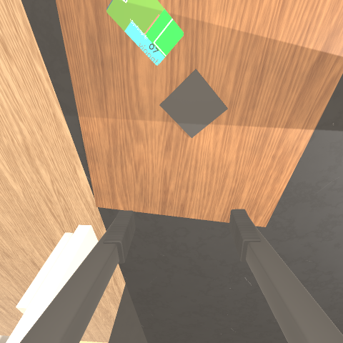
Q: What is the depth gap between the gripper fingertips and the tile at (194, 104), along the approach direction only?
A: 0.215 metres
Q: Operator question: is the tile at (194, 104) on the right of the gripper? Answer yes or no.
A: yes
